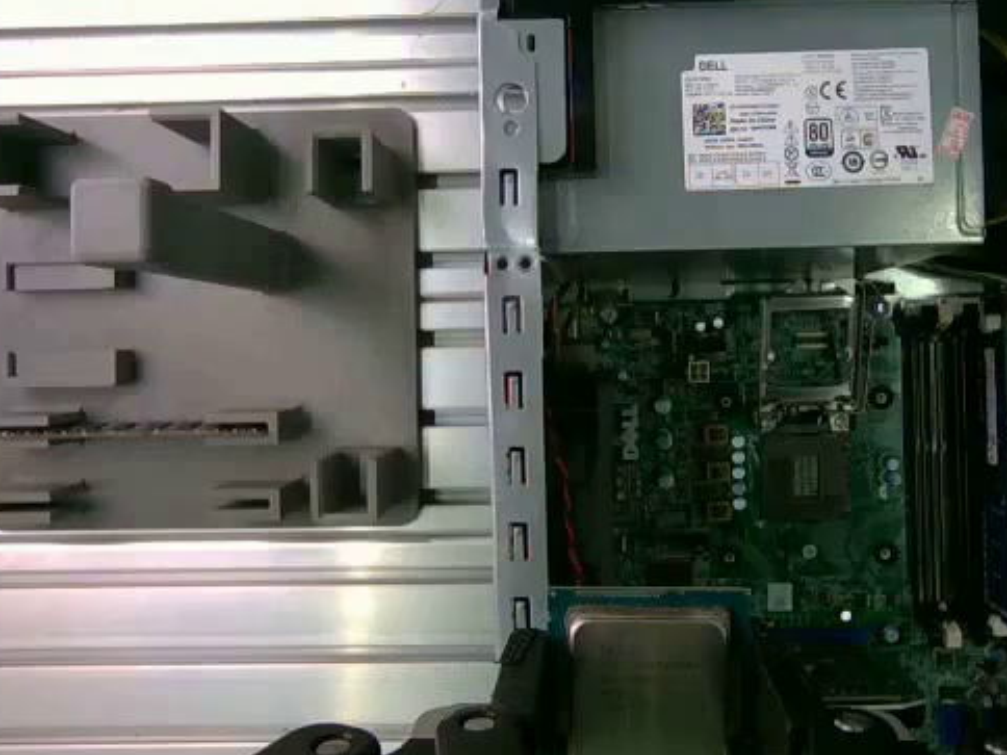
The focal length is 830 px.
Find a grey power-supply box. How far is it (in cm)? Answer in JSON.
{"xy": [802, 119], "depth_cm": 25.8}
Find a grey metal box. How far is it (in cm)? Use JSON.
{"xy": [631, 209], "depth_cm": 25.7}
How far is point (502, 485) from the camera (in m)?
0.24
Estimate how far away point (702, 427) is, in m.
0.40
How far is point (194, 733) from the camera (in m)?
0.41
